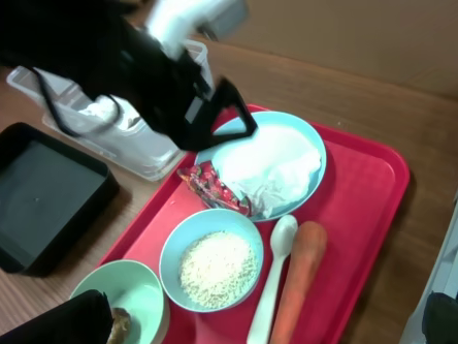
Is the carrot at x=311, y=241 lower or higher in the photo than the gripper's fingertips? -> higher
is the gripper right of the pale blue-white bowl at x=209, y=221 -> yes
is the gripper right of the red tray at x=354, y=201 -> no
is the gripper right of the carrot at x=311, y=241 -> no
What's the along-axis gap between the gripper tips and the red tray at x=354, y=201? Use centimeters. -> 30.6 centimeters
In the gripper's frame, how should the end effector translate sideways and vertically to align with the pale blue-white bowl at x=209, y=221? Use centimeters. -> left: 6.8 centimeters and down: 13.6 centimeters
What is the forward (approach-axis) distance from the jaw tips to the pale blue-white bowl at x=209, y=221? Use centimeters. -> 27.7 centimeters
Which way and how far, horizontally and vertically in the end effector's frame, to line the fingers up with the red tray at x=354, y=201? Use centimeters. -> right: 11.1 centimeters and down: 12.4 centimeters
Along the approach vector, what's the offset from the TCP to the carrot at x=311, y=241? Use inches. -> 9.4 inches
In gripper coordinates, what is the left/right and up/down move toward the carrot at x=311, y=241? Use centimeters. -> right: 4.9 centimeters and down: 13.7 centimeters
